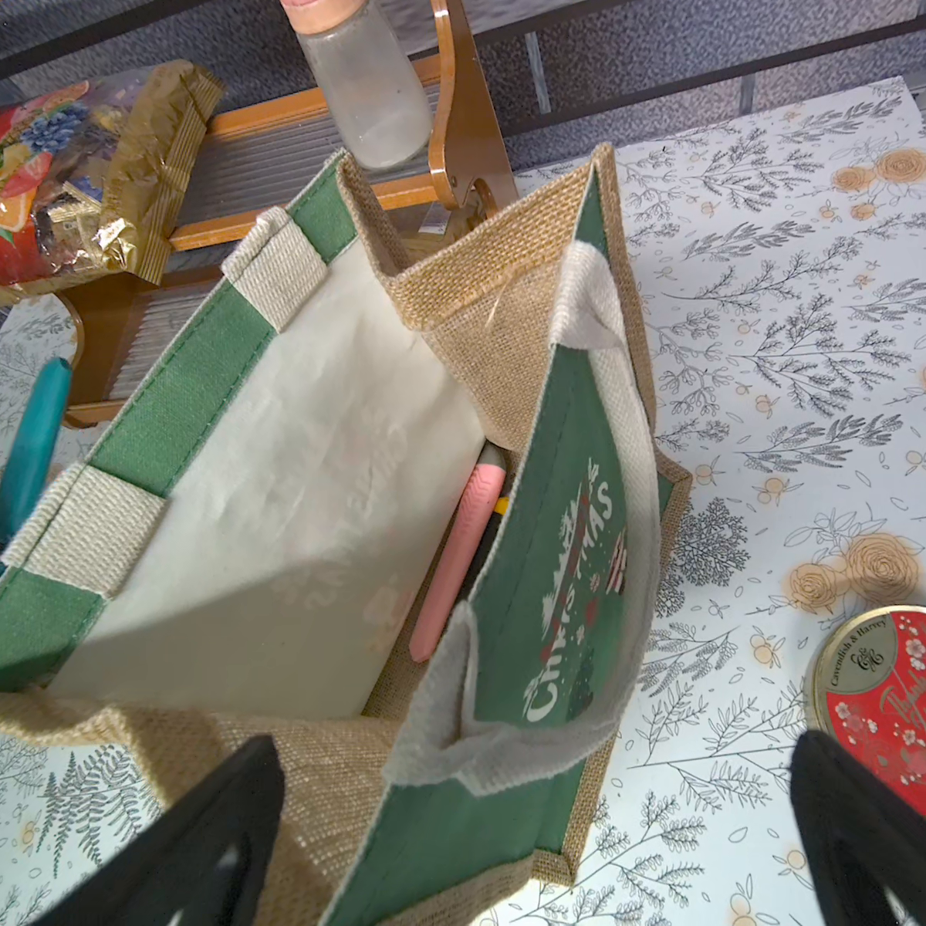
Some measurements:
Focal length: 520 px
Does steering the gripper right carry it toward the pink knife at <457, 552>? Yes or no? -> No.
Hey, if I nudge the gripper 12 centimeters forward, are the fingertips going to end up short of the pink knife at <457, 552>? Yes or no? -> Yes.
